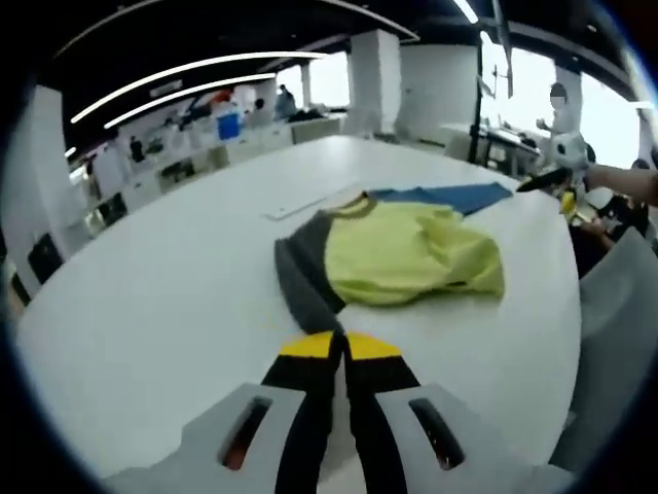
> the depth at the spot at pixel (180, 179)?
3.57 meters.
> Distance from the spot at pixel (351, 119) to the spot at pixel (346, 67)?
2.88 meters.
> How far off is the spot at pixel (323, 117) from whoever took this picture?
2.52 meters.
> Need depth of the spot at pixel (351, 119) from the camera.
2.48 meters.
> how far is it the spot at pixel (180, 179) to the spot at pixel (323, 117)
3.28 meters.
